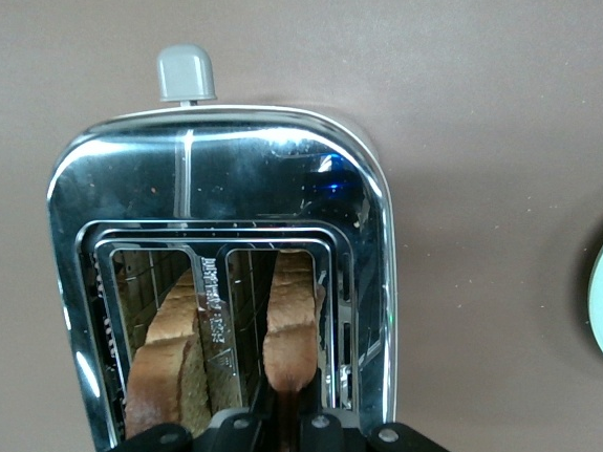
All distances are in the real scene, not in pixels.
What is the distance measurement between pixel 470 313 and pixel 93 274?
0.299 m

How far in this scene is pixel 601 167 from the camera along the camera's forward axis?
12.01 inches

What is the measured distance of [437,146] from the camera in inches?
12.56

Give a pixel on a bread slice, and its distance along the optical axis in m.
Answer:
(291, 343), 0.147 m

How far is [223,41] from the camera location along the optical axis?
321mm

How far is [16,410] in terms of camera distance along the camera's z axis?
17.79 inches

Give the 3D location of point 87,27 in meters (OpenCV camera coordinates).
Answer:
(-0.171, -0.158, 0.333)

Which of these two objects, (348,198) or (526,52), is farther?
(526,52)

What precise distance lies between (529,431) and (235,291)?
0.356 m

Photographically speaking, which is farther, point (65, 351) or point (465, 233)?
point (65, 351)

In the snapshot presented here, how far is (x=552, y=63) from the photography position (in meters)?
0.292

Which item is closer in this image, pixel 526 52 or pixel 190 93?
pixel 190 93

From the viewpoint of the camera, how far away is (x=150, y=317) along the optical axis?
199 mm

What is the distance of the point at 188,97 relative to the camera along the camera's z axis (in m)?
0.204

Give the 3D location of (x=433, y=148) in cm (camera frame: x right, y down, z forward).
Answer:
(10.5, -6.1, 32.0)

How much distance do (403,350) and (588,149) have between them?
225mm

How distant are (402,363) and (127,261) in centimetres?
27.8

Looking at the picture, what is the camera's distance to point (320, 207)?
15.7 cm
